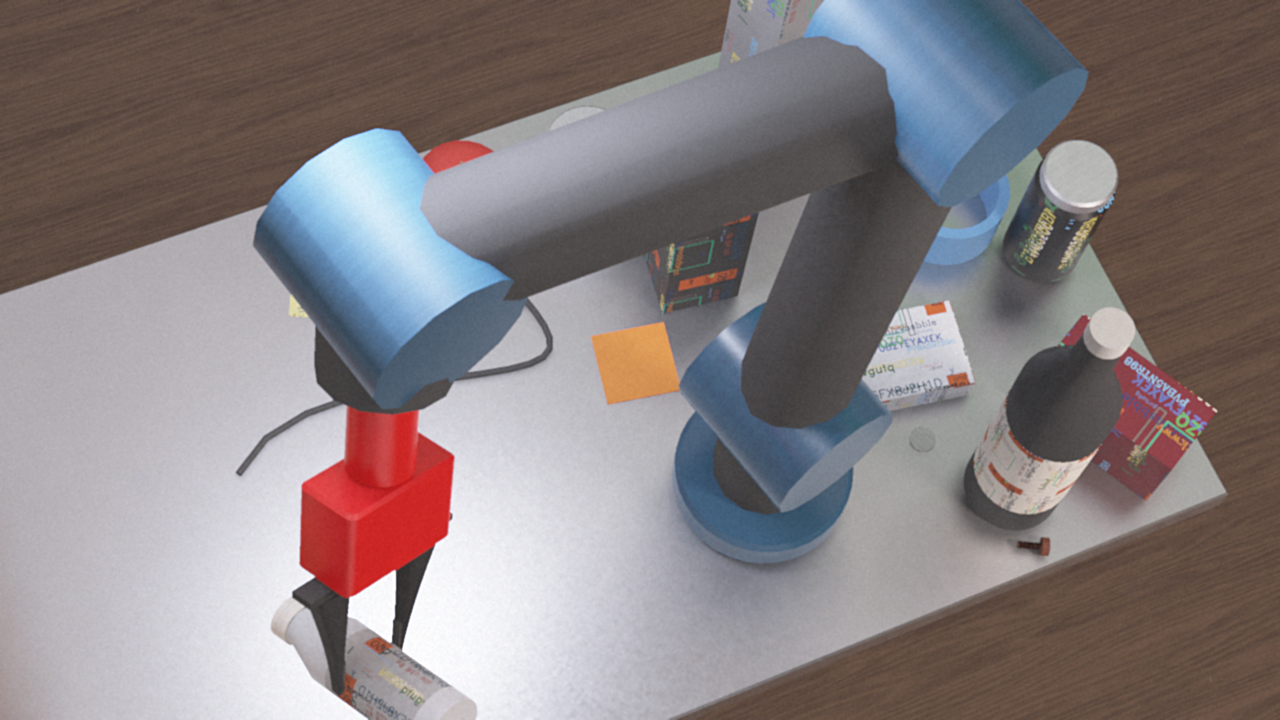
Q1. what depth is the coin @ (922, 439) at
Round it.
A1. Roughly 173 cm from the viewpoint.

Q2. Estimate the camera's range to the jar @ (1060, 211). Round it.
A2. Around 168 cm.

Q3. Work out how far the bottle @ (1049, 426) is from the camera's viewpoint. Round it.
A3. Maybe 153 cm.

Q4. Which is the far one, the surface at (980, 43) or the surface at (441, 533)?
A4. The farther one is the surface at (441, 533).

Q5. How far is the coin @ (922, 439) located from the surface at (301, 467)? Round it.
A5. I'd say 48 cm.

